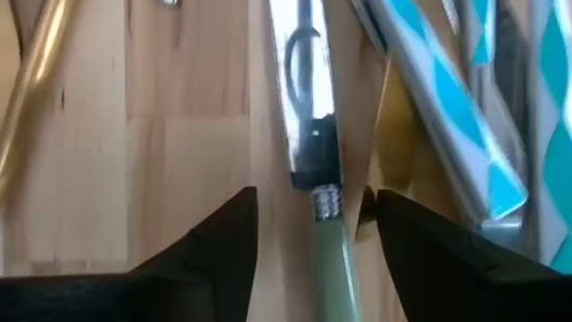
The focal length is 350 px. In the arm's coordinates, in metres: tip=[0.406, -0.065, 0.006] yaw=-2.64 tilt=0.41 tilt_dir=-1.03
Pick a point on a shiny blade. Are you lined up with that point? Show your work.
Shiny blade: pixel (302, 77)
Spot straight below the gripper: (326, 199)
Gap right in the image ≈ -0.008 m
Gap up in the image ≈ 0.040 m
Image right, in the arm's axes = (cos(yaw), sin(yaw)) = (cos(-2.64), sin(-2.64)) = (-0.877, -0.481)
Image up, in the arm's axes = (-sin(yaw), cos(yaw)) = (0.481, -0.877)
Move = gap right · image right + gap up · image up = -0.008 · (-0.877, -0.481) + 0.040 · (0.481, -0.877) = (0.026, -0.031) m
New position = tip + move = (0.406, -0.065) + (0.026, -0.031) = (0.432, -0.096) m
Distance to move = √(0.026² + (-0.031)²) = 0.040 m
Lined up (within 0.02 m)? 0.040 ≥ 0.02, so no
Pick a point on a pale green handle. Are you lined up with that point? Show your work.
Pale green handle: pixel (333, 261)
Spot straight below the gripper: (326, 199)
Gap right in the image ≈ 0.002 m
Gap up in the image ≈ -0.021 m
Image right, in the arm's axes = (cos(yaw), sin(yaw)) = (cos(-2.64), sin(-2.64)) = (-0.877, -0.481)
Image up, in the arm's axes = (-sin(yaw), cos(yaw)) = (0.481, -0.877)
Move = gap right · image right + gap up · image up = 0.002 · (-0.877, -0.481) + (-0.021) · (0.481, -0.877) = (-0.012, 0.017) m
New position = tip + move = (0.406, -0.065) + (-0.012, 0.017) = (0.394, -0.048) m
Distance to move = √((-0.012)² + 0.017²) = 0.021 m
Lined up (within 0.02 m)? 0.021 ≥ 0.02, so no
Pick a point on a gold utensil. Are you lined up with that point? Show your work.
Gold utensil: pixel (25, 77)
Spot straight below the gripper: (326, 199)
Gap right in the image ≈ -0.105 m
Gap up in the image ≈ 0.042 m
Image right, in the arm's axes = (cos(yaw), sin(yaw)) = (cos(-2.64), sin(-2.64)) = (-0.877, -0.481)
Image up, in the arm's axes = (-sin(yaw), cos(yaw)) = (0.481, -0.877)
Move = gap right · image right + gap up · image up = -0.105 · (-0.877, -0.481) + 0.042 · (0.481, -0.877) = (0.112, 0.014) m
New position = tip + move = (0.406, -0.065) + (0.112, 0.014) = (0.518, -0.051) m
Distance to move = √(0.112² + 0.014²) = 0.113 m
Lined up (within 0.02 m)? 0.113 ≥ 0.02, so no
